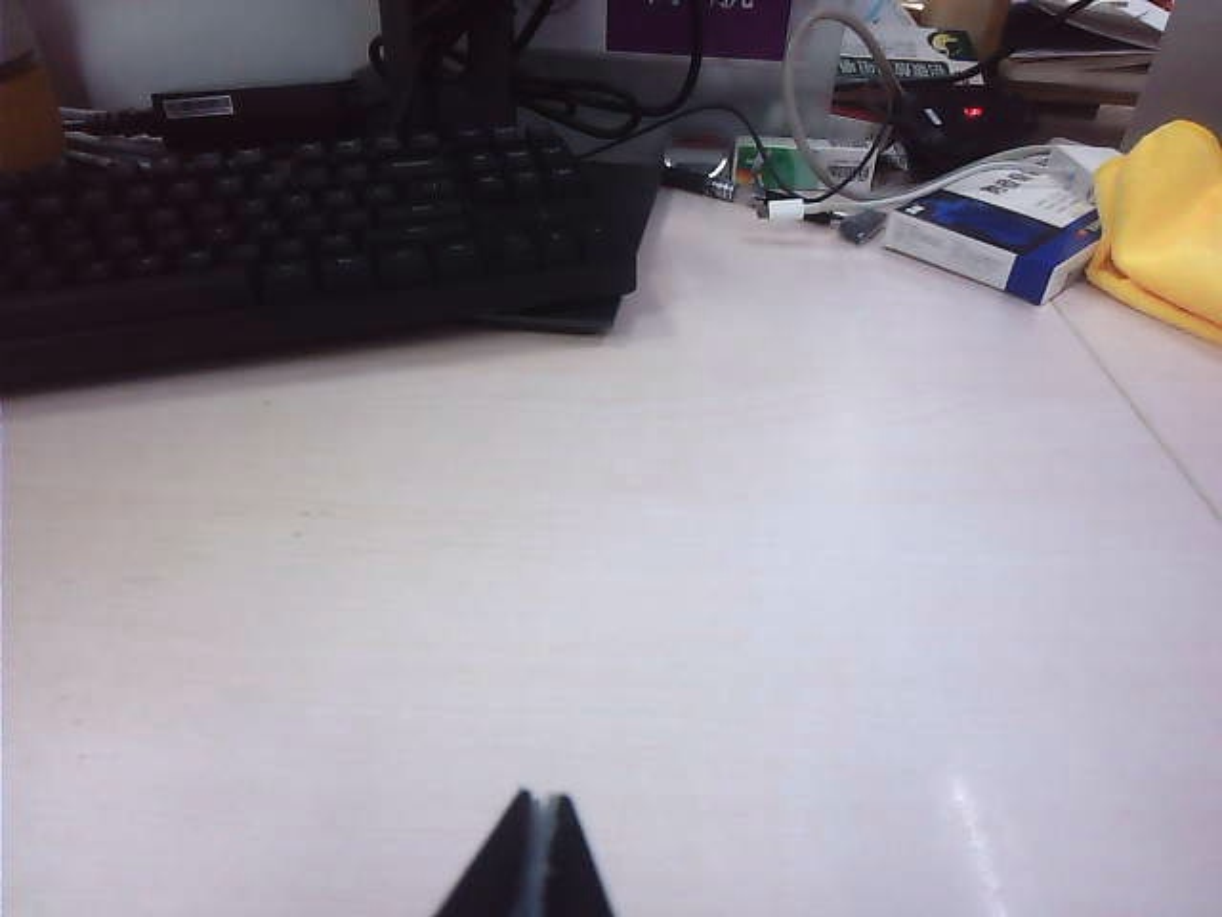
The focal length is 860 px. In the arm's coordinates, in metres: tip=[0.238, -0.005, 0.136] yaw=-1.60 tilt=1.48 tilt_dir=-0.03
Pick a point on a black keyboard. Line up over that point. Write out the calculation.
Black keyboard: pixel (304, 239)
Where the gripper would land: below the image
Gap right in the image ≈ -0.136 m
Gap up in the image ≈ 0.317 m
Image right, in the arm's axes = (cos(yaw), sin(yaw)) = (cos(-1.60), sin(-1.60)) = (-0.029, -1.000)
Image up, in the arm's axes = (-sin(yaw), cos(yaw)) = (1.000, -0.029)
Move = gap right * image right + gap up * image up = -0.136 * (-0.029, -1.000) + 0.317 * (1.000, -0.029) = (0.321, 0.127) m
New position = tip + move = (0.238, -0.005) + (0.321, 0.127) = (0.559, 0.122) m
Length of the move = sqrt(0.321^2 + 0.127^2) = 0.345 m
Lined up before moving (within 0.02 m)? 0.345 >= 0.02, so no
